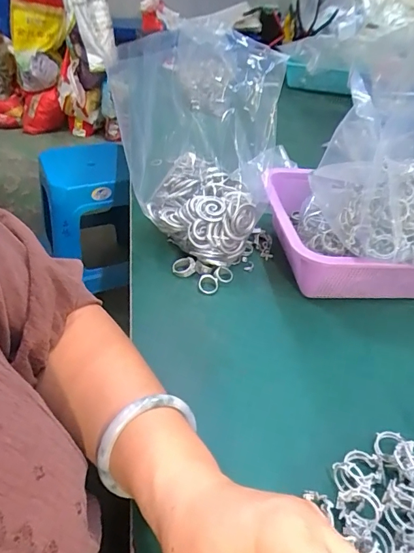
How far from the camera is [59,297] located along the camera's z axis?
0.29 m

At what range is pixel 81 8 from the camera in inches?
82.03

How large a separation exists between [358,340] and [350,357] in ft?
0.09

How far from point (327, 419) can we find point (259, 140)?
30.9cm

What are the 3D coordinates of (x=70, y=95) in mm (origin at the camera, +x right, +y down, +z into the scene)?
(-792, -1045, 2379)

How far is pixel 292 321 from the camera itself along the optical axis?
0.46m

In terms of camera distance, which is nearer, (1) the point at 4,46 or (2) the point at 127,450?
(2) the point at 127,450

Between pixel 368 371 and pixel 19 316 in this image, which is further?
pixel 368 371

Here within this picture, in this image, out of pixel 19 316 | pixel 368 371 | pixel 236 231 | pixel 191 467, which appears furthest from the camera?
pixel 236 231

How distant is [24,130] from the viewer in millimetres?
2600

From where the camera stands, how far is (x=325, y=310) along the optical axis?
486 mm

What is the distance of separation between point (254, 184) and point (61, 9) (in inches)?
86.60

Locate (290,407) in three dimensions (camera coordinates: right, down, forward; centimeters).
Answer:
(7.8, 12.2, 38.4)

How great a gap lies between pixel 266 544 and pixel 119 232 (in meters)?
1.53

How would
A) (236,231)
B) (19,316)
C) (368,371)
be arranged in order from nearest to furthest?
(19,316), (368,371), (236,231)

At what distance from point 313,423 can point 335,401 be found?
3.3 cm

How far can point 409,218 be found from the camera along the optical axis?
16.63 inches

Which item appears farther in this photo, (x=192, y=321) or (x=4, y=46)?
(x=4, y=46)

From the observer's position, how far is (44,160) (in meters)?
1.26

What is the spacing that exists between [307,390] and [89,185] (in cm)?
97.9

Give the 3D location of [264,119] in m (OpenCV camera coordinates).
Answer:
(0.065, -0.177, 0.463)

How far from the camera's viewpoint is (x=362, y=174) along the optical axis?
0.45 m

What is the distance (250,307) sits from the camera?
0.48 meters
